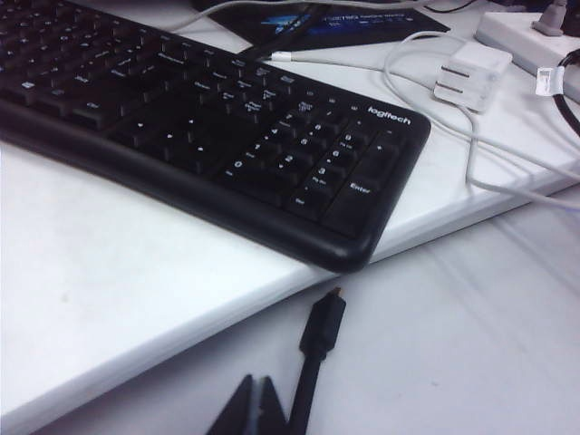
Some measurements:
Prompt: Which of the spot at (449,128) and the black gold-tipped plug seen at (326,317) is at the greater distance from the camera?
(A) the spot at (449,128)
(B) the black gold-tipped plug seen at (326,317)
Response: A

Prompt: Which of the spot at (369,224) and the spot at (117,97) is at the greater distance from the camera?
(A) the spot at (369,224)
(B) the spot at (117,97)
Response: B

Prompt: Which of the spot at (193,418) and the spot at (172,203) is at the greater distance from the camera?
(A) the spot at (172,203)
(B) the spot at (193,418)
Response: A

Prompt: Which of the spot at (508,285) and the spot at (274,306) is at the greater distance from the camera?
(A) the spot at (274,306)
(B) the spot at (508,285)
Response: B

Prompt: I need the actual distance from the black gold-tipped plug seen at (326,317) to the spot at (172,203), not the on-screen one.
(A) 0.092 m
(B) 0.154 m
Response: A

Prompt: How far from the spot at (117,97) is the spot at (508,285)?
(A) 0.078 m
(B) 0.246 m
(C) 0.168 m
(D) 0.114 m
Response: B

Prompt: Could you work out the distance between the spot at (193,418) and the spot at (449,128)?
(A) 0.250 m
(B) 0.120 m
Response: A

